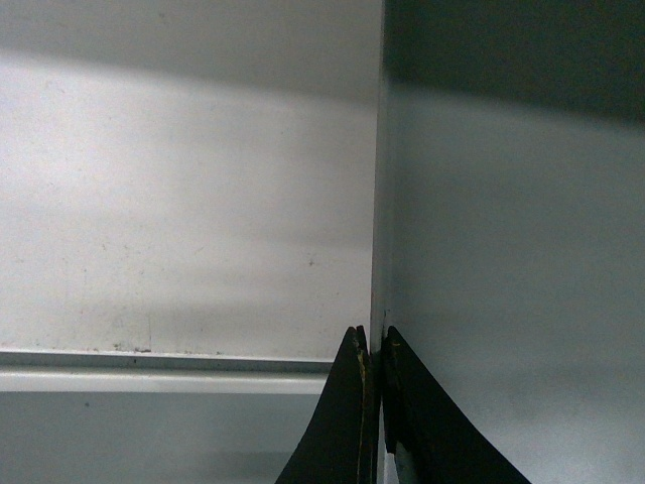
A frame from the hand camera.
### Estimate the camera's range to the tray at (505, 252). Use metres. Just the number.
0.115

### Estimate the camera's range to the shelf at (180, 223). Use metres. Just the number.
0.184

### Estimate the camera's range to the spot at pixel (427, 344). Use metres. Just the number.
0.107

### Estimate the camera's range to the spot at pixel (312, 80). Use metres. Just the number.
0.208

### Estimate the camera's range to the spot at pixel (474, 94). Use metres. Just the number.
0.119

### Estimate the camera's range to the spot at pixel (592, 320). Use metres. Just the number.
0.119

